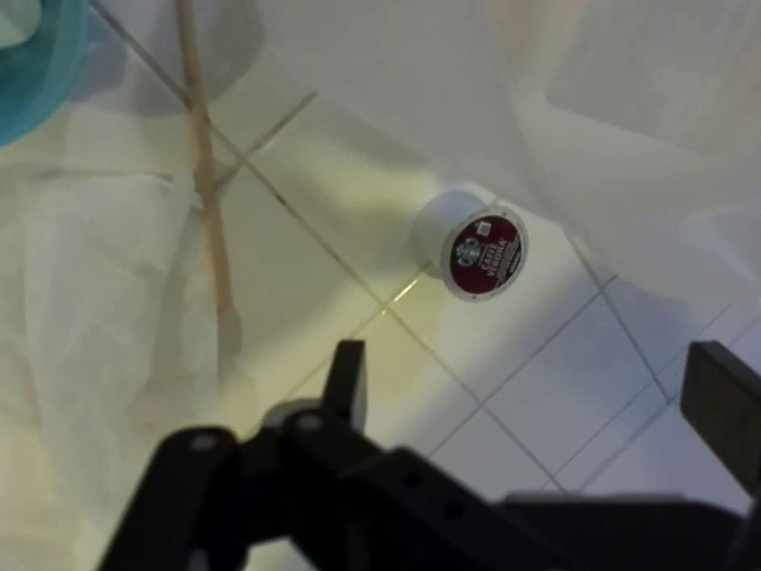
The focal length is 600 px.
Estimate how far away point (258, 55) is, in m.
0.254
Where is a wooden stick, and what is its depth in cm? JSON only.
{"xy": [217, 242], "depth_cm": 27.9}
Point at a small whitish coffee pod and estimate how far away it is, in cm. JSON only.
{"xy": [470, 234], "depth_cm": 28.5}
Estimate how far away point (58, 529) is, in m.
0.288
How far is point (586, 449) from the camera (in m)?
0.466
